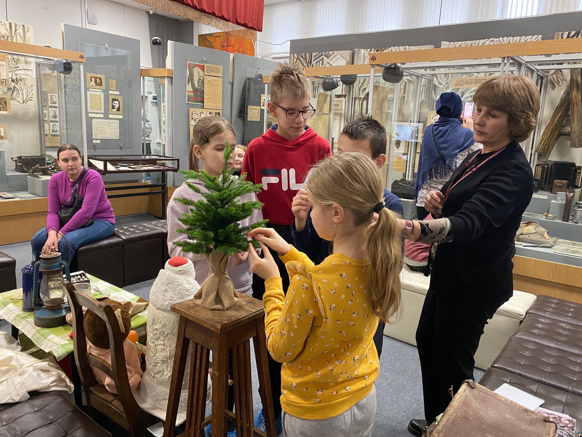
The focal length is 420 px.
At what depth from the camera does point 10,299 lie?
8.37ft

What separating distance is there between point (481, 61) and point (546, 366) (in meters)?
2.57

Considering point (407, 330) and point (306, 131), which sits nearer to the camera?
point (306, 131)

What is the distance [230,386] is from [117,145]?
5985 mm

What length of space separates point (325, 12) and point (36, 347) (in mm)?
9056

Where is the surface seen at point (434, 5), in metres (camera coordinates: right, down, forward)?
(2.70, -4.02, 7.84)

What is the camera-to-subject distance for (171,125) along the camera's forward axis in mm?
6848

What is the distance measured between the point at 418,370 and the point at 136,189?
220 inches

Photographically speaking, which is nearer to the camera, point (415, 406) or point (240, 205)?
point (240, 205)

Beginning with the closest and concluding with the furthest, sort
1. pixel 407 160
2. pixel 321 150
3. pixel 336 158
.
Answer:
pixel 336 158, pixel 321 150, pixel 407 160

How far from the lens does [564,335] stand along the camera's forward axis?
243cm

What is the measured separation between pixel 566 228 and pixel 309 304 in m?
3.18

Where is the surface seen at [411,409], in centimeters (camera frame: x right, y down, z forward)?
(71, 112, 245)

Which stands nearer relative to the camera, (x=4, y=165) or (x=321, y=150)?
(x=321, y=150)

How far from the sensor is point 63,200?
4.04 meters

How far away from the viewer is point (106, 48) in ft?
21.7

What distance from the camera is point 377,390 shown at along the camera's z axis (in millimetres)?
2590

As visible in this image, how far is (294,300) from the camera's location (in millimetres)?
1129

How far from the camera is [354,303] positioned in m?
1.16

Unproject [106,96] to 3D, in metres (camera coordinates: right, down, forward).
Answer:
(-2.96, -1.96, 6.69)

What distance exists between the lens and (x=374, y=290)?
117cm

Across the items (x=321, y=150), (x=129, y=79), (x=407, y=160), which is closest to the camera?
(x=321, y=150)

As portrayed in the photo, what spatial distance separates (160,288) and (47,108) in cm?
552
